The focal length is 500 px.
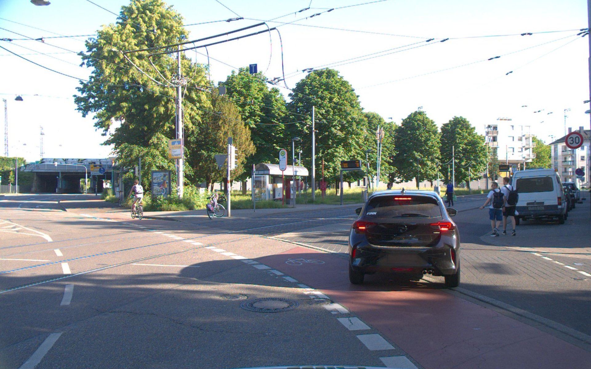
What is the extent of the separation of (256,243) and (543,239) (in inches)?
335

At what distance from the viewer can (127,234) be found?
53.6 ft

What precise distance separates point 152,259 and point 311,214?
16603 mm

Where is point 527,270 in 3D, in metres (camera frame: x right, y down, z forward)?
(4.20, 1.58, 9.21)

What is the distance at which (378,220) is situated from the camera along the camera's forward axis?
23.9 ft

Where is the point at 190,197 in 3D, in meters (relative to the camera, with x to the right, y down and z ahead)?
(-7.32, 1.04, 33.06)

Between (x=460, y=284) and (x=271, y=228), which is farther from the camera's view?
(x=271, y=228)

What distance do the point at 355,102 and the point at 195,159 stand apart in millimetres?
19474

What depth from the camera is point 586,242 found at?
44.5 feet

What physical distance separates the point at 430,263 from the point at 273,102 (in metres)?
54.0

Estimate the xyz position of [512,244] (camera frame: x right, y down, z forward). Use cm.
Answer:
(581, 165, 1364)

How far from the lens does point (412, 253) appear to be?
23.1 feet

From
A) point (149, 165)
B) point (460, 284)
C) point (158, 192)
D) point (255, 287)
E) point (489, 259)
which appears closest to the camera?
point (460, 284)

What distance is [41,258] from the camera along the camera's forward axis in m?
11.1

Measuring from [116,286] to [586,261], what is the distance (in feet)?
30.8

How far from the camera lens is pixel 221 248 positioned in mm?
12227

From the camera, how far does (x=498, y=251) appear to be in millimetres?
12117

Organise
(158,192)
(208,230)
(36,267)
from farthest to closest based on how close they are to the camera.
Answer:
(158,192) → (208,230) → (36,267)

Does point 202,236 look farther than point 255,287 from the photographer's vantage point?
Yes

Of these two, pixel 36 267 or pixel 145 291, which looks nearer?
pixel 145 291

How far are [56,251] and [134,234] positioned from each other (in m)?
4.35

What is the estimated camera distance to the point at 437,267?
261 inches

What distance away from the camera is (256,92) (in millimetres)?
51848
